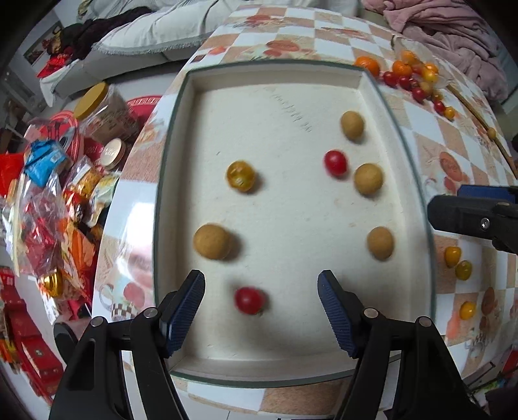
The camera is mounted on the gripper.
Prompt: To grasp the red tomato at <249, 299>, what opening width is needed?
Response: 0.8 inches

Prompt: How far does the red tomato at <249, 299> lie from the point of view of this shot?
Response: 5.0 inches

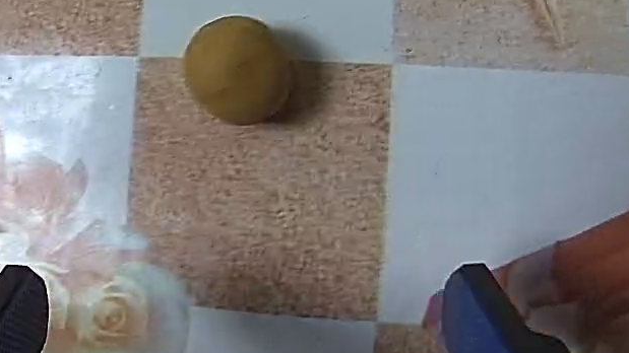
Prompt: To grasp the rough tan round fruit at <238, 72>, what opening width is needed?
Response: 0.9 inches

Prompt: How far does the rough tan round fruit at <238, 72> lie from the point of view of this shot?
Response: 5.4 inches

